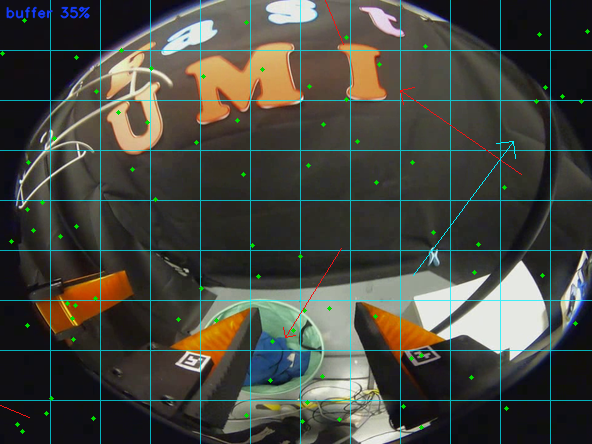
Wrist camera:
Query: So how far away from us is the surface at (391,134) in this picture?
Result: 57.6 cm
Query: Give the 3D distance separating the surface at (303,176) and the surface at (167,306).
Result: 115.1 cm
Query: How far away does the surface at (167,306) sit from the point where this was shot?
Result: 92.6 cm
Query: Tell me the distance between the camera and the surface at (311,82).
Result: 48.4 cm
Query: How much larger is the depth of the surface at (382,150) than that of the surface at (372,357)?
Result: 53.1 cm
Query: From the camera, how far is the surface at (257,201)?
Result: 76.4 cm
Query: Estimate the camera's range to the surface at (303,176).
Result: 69.6 cm
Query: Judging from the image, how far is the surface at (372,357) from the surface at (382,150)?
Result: 70.5 cm
